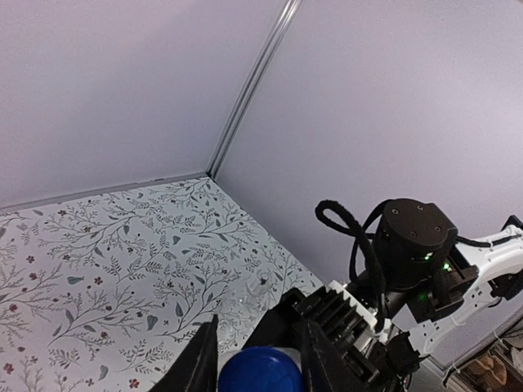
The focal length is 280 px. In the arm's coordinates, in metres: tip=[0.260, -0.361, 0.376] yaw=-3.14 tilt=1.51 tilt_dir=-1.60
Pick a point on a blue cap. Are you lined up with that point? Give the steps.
Blue cap: at (258, 369)
Where the gripper would land if lowered vertically: below the image
Gap right in the image ≈ 0.000 m
Gap up in the image ≈ -0.015 m (measured in the arm's xy plane; from this camera angle, the point appears above the landing spot)
Image right, in the arm's axes = (cos(yaw), sin(yaw)) = (cos(-3.14), sin(-3.14)) = (-1.000, -0.002)
Image up, in the arm's axes = (-sin(yaw), cos(yaw)) = (0.002, -1.000)
Move = gap right × image right + gap up × image up = 0.000 × (-1.000, -0.002) + (-0.015) × (0.002, -1.000) = (0.000, 0.015) m
New position = tip + move = (0.260, -0.361) + (0.000, 0.015) = (0.260, -0.346) m
Distance to move = √(0.000² + 0.015²) = 0.015 m
Lined up (within 0.02 m)? 0.015 < 0.02, so yes
